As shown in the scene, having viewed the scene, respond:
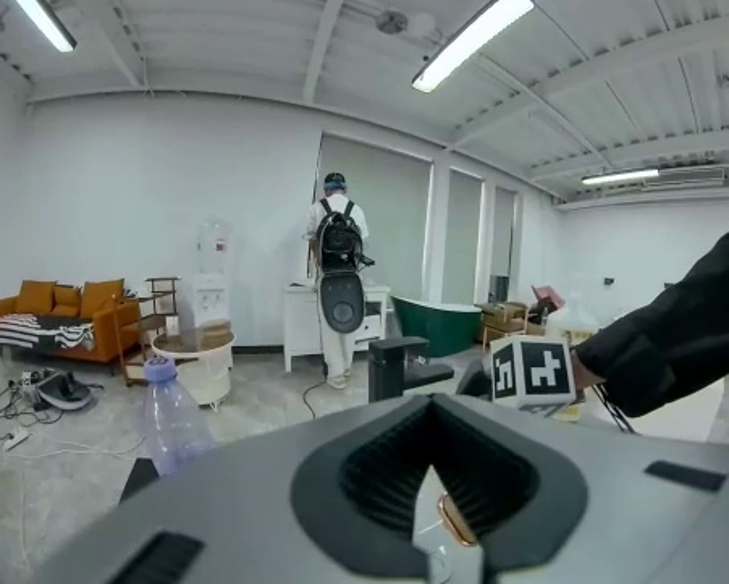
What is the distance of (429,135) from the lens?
2.602 meters

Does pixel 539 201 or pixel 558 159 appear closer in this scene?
pixel 558 159

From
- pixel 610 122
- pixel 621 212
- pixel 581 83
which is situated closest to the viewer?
pixel 581 83

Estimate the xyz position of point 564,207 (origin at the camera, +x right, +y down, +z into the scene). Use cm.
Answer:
(368.7, -159.2, 340.1)

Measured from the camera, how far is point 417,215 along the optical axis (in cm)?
301.5

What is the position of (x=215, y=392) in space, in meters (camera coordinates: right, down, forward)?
(-1.058, 0.692, 1.605)

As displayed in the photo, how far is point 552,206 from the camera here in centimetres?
357.2

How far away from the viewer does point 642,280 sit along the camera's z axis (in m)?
2.266

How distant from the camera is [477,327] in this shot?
2.806 m

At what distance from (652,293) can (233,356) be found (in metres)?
5.734

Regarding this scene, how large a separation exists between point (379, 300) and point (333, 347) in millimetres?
706

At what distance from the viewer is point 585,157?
2156 millimetres

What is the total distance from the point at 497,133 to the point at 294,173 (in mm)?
2512

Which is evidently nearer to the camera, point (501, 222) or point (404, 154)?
point (404, 154)

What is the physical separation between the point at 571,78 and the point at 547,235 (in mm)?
3147

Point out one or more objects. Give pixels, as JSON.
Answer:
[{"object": "backpack", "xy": [337, 245]}]

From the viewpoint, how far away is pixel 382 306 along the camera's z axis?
2.425 m

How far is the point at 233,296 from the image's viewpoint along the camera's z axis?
2.431 metres
